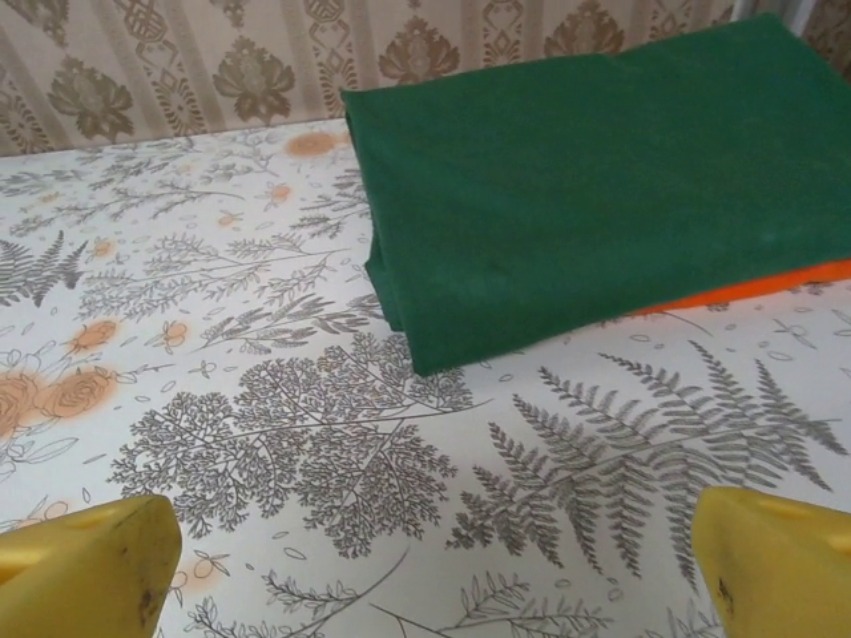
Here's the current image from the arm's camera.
Is the closest approach of the TCP's axis to the green cloth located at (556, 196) within 30 mm? Format: JSON

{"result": false}

how far ahead of the gripper tips is the green cloth along its axis
[mm] Roughly is fine. Format: JSON

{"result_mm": 194}

